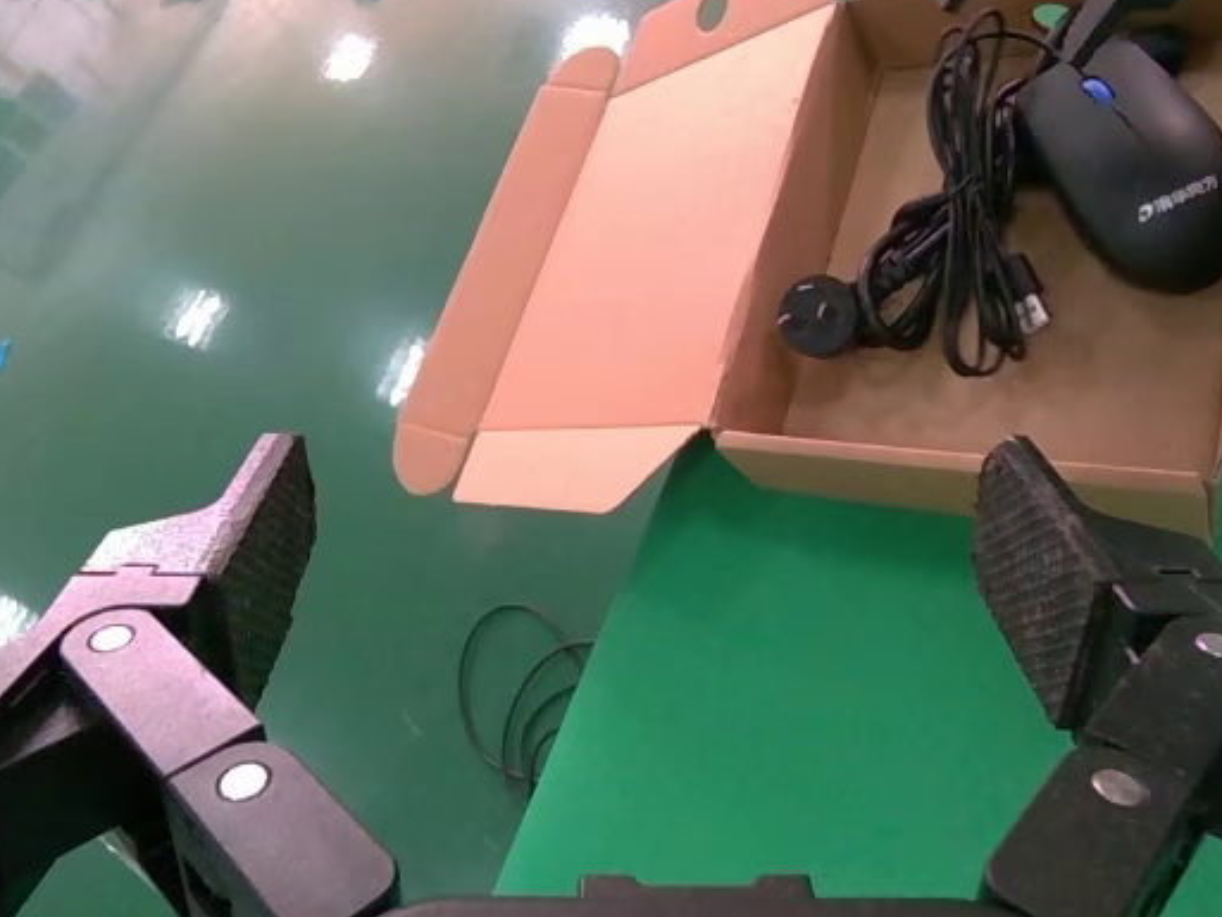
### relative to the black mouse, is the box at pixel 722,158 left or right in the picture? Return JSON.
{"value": "left"}

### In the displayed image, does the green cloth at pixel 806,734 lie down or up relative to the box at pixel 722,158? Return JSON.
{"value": "down"}

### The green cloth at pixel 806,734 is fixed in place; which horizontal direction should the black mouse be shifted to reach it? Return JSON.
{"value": "left"}

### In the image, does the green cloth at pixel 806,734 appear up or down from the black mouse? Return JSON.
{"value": "down"}

